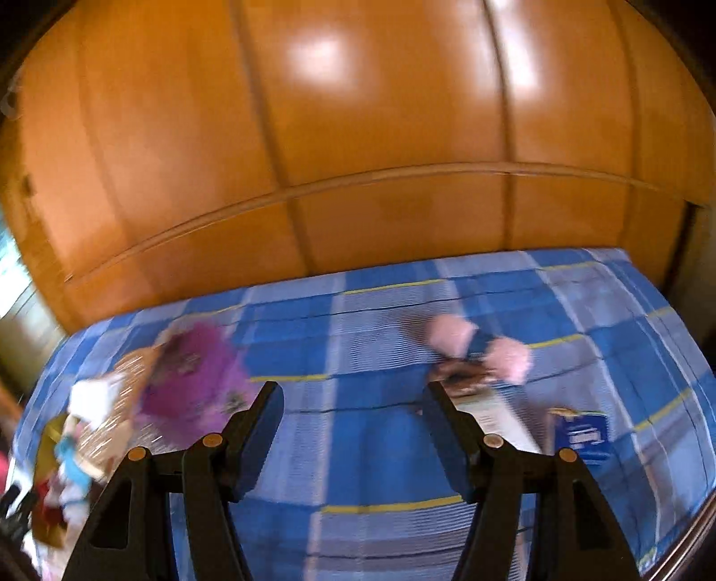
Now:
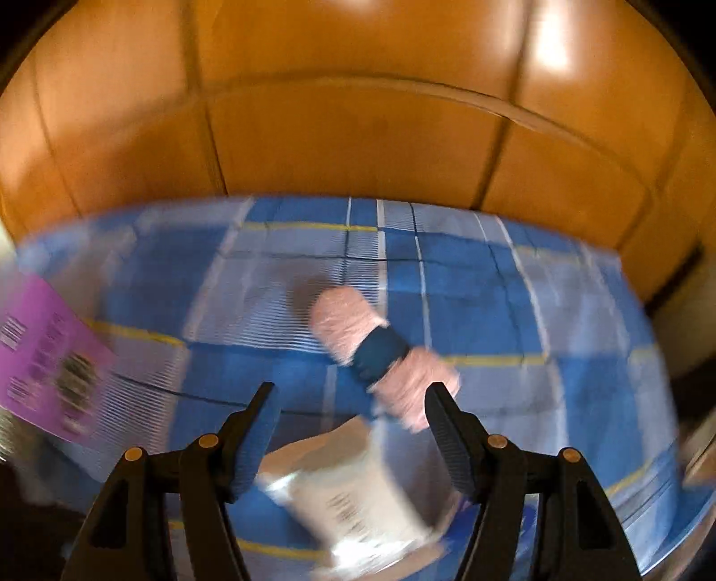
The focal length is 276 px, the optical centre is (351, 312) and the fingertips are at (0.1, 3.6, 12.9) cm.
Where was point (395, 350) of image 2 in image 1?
[489, 341]
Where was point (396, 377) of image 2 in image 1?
[495, 356]
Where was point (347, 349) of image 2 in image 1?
[459, 349]
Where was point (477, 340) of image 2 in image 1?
[531, 333]
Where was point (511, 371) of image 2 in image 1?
[560, 346]
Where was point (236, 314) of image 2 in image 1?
[365, 350]
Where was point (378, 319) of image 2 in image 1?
[473, 326]
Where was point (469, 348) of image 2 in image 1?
[528, 339]
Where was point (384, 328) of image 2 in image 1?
[478, 330]
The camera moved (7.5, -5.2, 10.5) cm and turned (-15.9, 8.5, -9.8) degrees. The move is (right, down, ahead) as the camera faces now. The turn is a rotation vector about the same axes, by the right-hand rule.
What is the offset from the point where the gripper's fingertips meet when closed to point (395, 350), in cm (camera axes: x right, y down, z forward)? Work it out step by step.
In image 1: (489, 341)
Lens distortion: too large to triangulate
Depth by eye: about 19.0 cm
Right of the camera = (x - centre x) * depth / focal length = (395 - 351) * 19.0 / 276 = 3.0 cm
Down from the camera = (y - centre y) * depth / focal length = (350 - 312) * 19.0 / 276 = 2.6 cm
Offset = (right, down, depth) - fingertips = (3.0, 2.6, 19.0) - (0.1, 3.6, 12.9) = (2.9, -1.0, 6.1) cm
Between the fingers? no
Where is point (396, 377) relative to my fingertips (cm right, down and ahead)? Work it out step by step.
In image 1: (495, 356)
Lens distortion: too large to triangulate
Depth by eye: about 18.3 cm
Right of the camera: about 3.1 cm
Down from the camera: about 4.5 cm
Offset = (right, down, depth) - fingertips = (3.1, 4.5, 18.3) - (0.1, 3.6, 12.9) = (3.0, 0.9, 5.4) cm
Between the fingers? no
